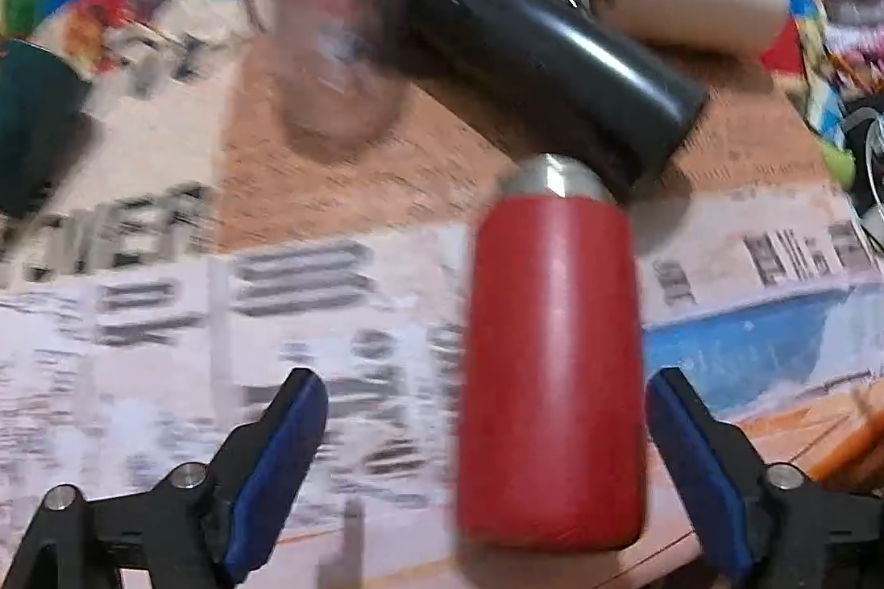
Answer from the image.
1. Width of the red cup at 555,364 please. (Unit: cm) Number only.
5.3
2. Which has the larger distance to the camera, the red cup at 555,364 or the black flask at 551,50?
black flask
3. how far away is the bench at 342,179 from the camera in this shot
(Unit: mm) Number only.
224
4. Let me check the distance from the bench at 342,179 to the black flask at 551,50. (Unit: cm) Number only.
11.2
